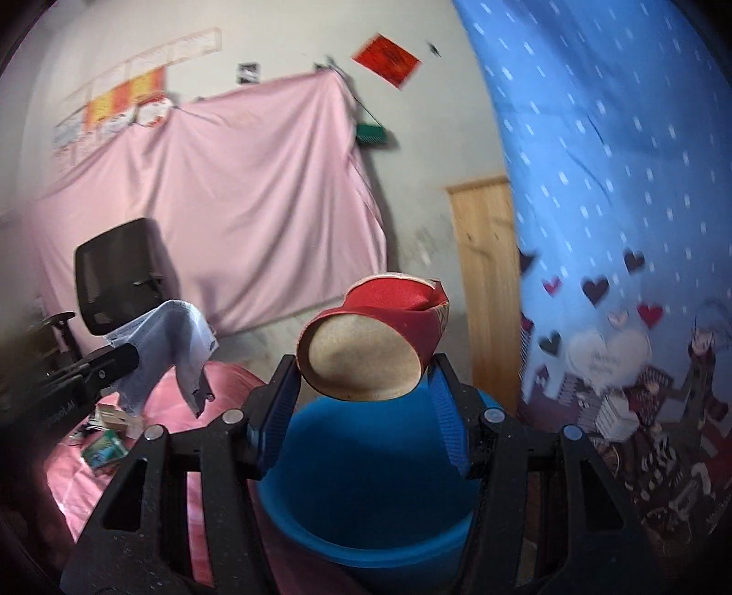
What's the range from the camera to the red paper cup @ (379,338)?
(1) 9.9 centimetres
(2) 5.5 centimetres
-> (1) 9.9 centimetres
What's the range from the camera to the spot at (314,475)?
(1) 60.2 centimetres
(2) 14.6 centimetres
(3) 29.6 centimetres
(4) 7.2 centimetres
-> (3) 29.6 centimetres
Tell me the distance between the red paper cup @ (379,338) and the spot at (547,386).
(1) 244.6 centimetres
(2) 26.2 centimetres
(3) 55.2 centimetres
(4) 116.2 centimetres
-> (2) 26.2 centimetres
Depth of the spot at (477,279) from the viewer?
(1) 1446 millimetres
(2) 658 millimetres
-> (2) 658 millimetres
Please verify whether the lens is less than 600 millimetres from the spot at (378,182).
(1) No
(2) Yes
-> (1) No
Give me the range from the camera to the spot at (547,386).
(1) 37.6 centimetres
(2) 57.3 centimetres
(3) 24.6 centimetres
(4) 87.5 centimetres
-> (3) 24.6 centimetres
